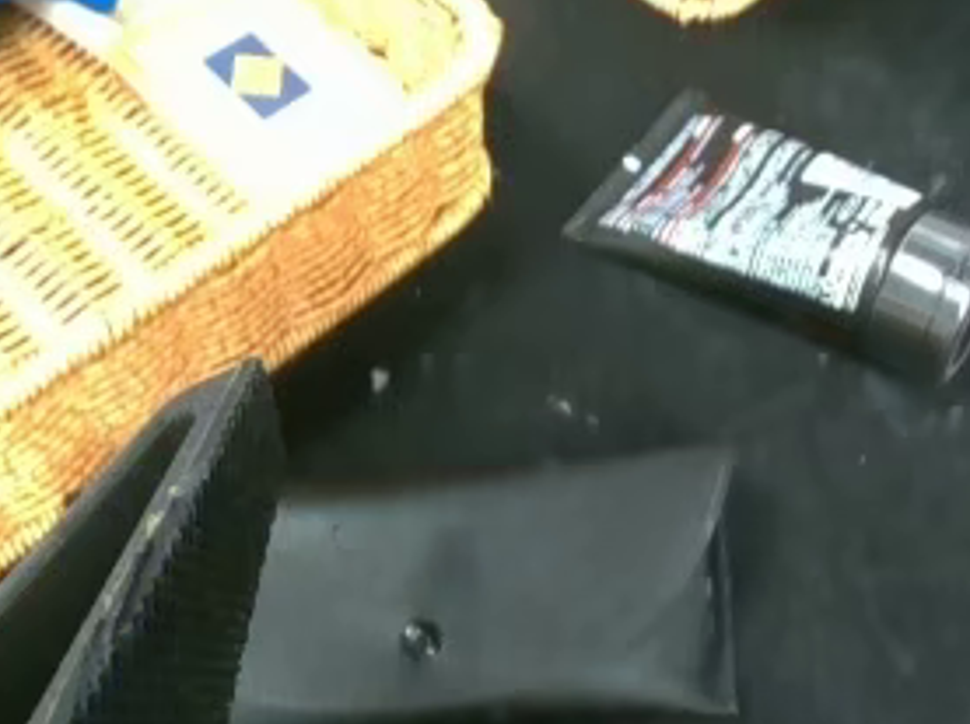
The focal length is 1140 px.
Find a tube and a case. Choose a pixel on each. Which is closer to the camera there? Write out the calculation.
Tube: at (796, 232), depth ≈ 34.0 cm
Case: at (488, 606), depth ≈ 28.2 cm
Comparison: 28.2 < 34.0
Answer: case
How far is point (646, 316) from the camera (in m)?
0.361
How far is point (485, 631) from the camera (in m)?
0.281
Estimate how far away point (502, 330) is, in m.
0.354
